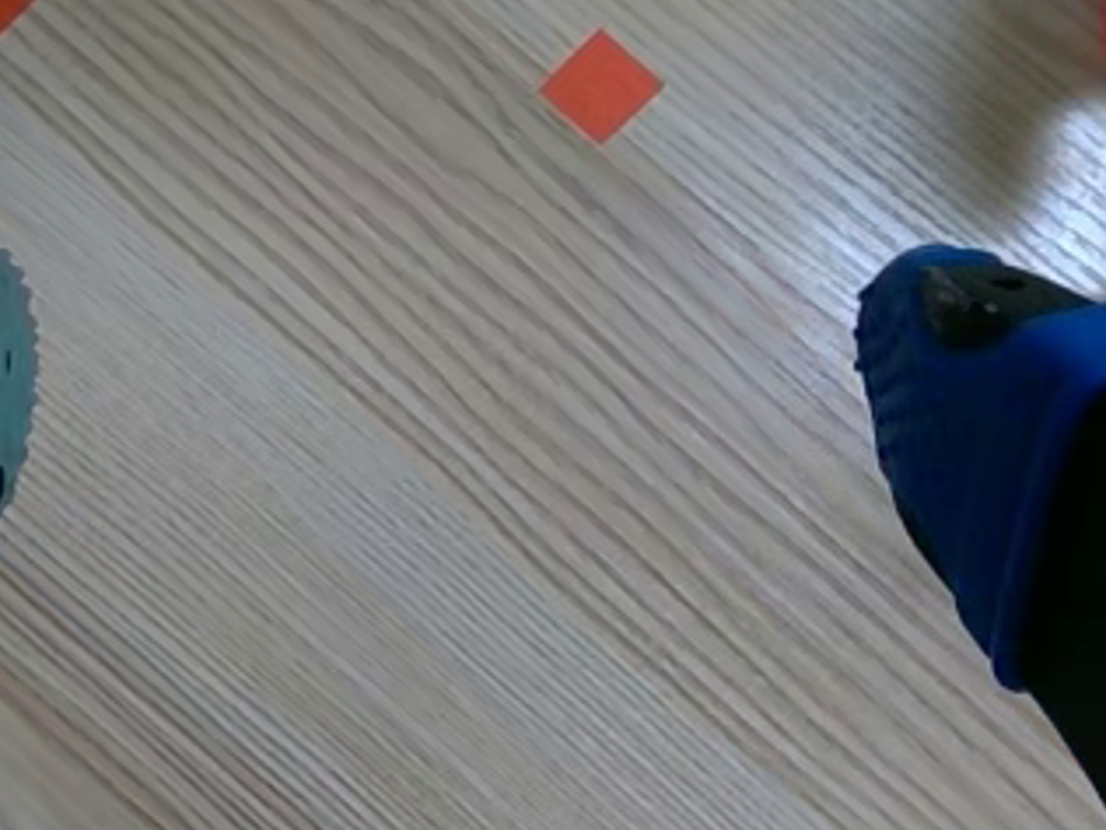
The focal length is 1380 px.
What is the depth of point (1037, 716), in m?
0.280
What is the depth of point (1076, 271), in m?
0.309
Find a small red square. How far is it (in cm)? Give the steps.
Pixel: (603, 82)
Opposite edges: (569, 56), (631, 118)
Size in the image = sqrt((631 - 569)**2 + (118 - 56)**2) = 88 px
True size ~ 2.0 cm
Distance from the camera = focal length * true size / size in the image = 1380 * 2.0 / 88 = 31.4 cm
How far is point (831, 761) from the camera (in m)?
0.283
